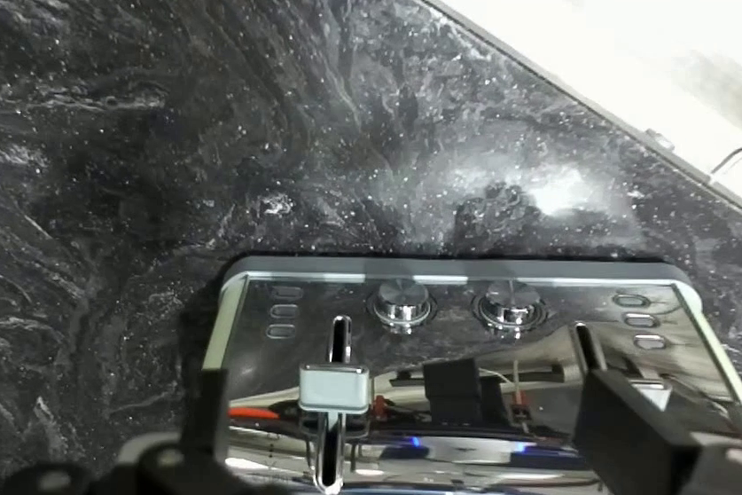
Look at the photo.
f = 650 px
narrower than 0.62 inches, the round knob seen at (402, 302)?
No

